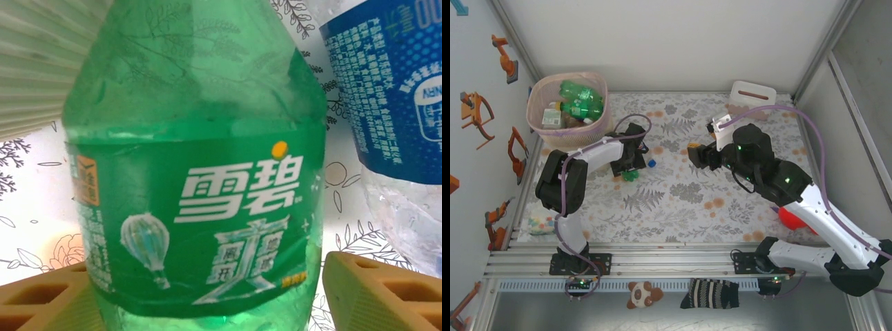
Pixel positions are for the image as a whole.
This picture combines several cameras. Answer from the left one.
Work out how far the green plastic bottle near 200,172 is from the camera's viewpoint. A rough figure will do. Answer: 0.05 m
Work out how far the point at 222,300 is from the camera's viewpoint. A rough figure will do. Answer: 0.06 m
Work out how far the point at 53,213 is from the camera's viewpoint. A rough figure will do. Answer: 0.11 m
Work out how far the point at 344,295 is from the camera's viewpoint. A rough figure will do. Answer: 0.08 m
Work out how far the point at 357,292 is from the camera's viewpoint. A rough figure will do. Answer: 0.07 m
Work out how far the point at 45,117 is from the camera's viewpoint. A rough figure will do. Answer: 0.09 m
